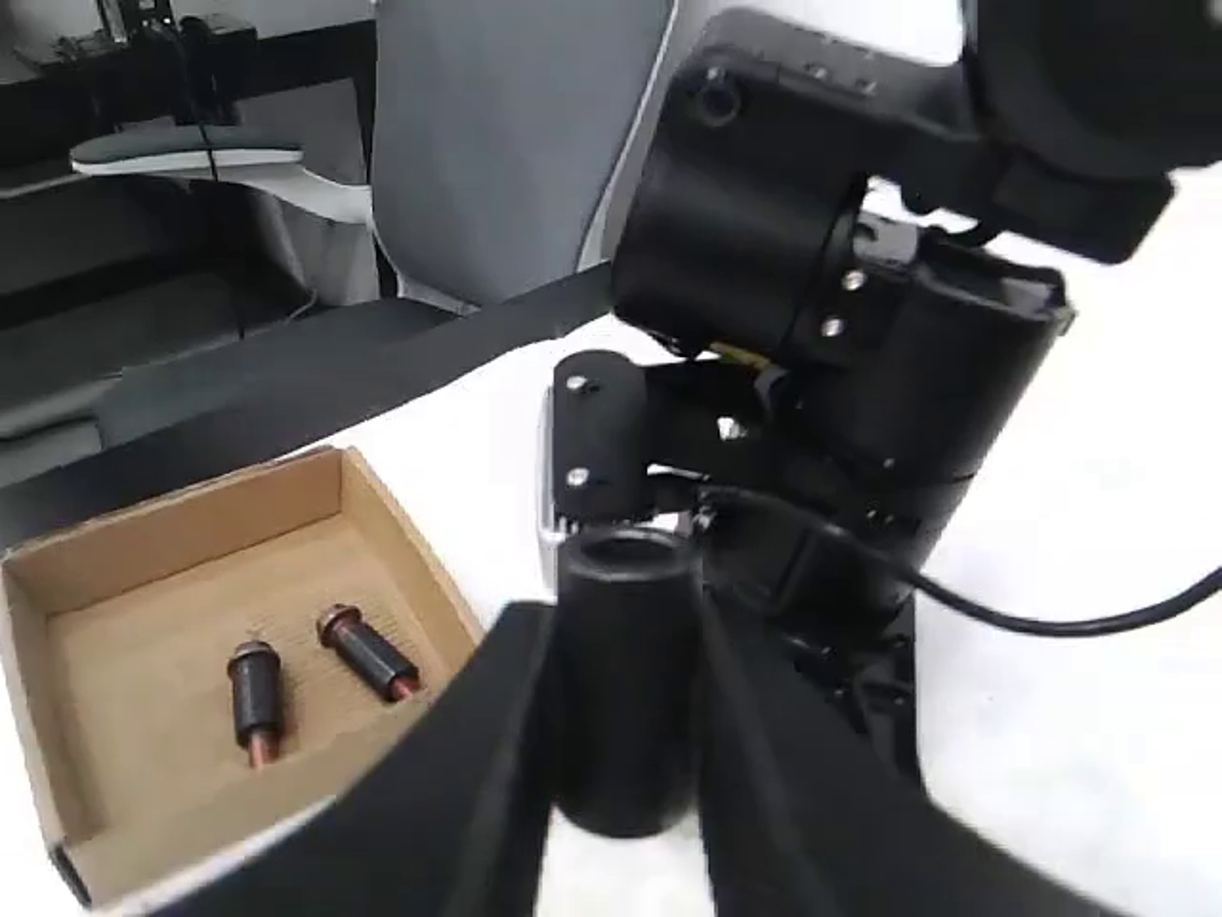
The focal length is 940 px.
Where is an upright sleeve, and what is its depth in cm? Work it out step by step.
Location: (623, 726)
Opposite edges: (623, 528), (623, 837)
Size in pixels = 837 - 528 = 309 px
Physical size: about 3.5 cm
Depth = focal length * physical size / size in pixels = 940 * 3.5 / 309 = 10.6 cm
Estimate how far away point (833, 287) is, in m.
0.227
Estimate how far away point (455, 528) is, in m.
0.471
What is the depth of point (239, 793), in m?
0.321
